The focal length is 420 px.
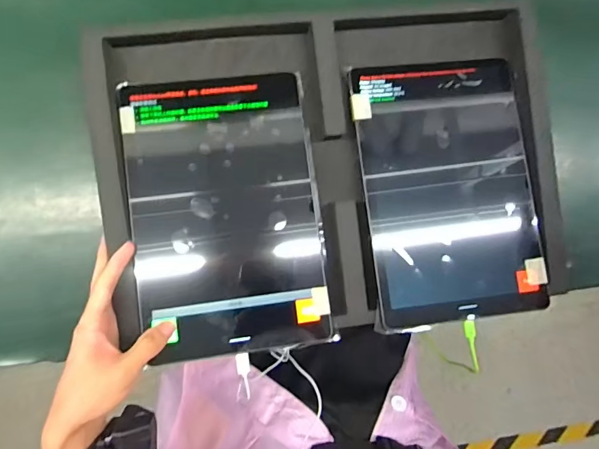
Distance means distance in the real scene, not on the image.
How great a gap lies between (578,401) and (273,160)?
53.78 inches

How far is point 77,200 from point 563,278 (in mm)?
491

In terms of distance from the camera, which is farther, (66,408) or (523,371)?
(523,371)

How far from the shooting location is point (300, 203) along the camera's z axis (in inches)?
15.47

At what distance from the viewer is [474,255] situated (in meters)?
0.413

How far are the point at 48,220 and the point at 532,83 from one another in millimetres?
485

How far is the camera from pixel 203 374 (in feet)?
1.915

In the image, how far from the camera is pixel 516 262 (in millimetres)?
417

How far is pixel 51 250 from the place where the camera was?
1.287ft

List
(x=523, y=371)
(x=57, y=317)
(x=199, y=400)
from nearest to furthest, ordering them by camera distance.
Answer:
(x=57, y=317)
(x=199, y=400)
(x=523, y=371)

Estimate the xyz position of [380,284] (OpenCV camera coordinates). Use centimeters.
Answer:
(7.5, 5.6, 39.8)

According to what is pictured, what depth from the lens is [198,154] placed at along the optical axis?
38.8 cm

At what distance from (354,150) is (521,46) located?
19.7 cm

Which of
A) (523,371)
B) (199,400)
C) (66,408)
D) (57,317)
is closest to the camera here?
(66,408)

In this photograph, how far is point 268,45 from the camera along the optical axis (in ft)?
1.350

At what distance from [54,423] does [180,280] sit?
0.470 feet

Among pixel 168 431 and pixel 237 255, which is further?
pixel 168 431

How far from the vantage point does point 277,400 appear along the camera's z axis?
0.526 meters

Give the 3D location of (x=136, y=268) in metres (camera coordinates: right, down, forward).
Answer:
(-0.144, 0.038, 0.370)

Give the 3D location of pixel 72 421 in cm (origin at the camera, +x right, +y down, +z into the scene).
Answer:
(-17.5, 15.1, 32.1)

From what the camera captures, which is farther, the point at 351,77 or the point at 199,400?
the point at 199,400

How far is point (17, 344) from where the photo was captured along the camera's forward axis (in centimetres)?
39.4

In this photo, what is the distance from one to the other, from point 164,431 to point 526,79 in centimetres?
63.8
